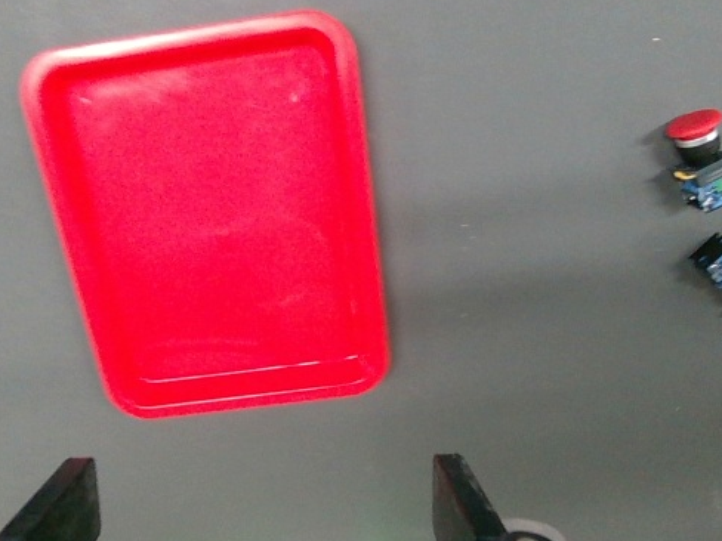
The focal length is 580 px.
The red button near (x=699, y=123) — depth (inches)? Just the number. 17.9
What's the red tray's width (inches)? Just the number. 10.6
